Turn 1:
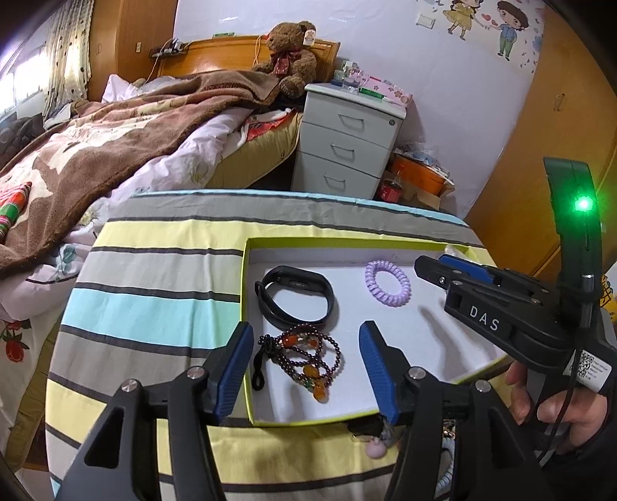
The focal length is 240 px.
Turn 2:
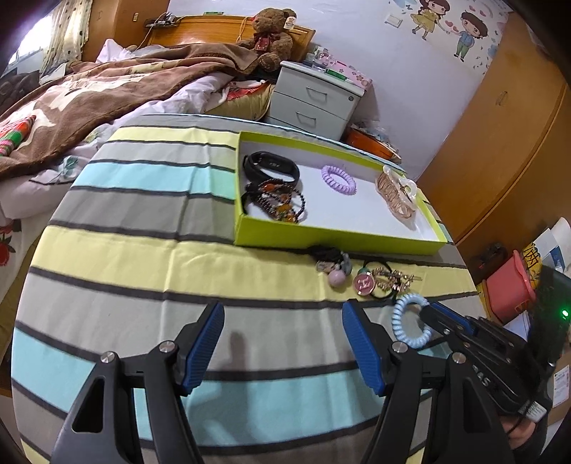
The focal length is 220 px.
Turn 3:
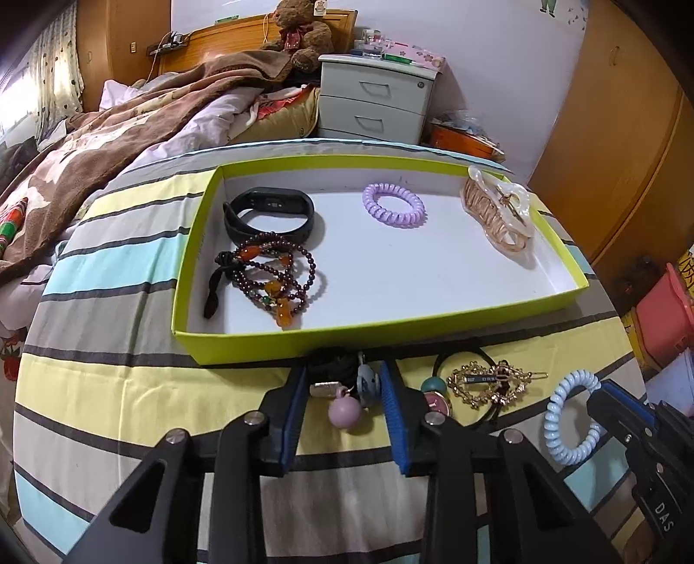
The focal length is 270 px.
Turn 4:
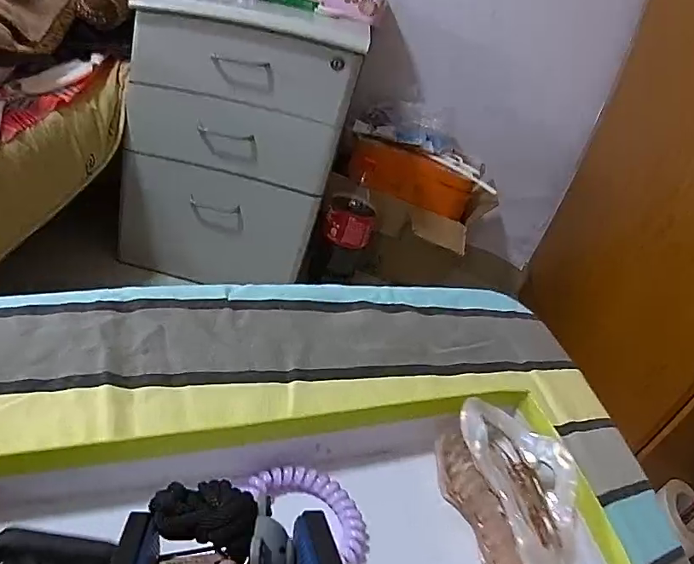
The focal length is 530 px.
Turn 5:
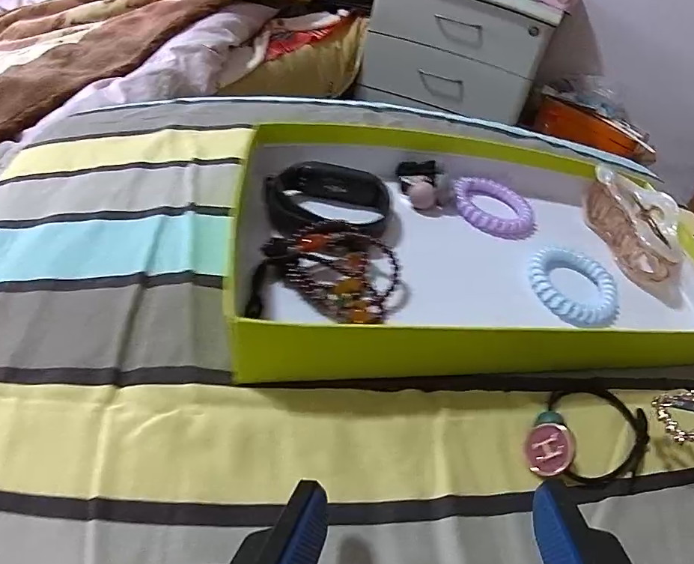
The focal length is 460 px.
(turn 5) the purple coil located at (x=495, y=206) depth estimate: 0.276m
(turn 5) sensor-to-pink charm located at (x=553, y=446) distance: 0.148m
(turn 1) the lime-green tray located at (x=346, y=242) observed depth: 0.227m
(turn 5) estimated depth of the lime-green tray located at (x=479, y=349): 0.162m
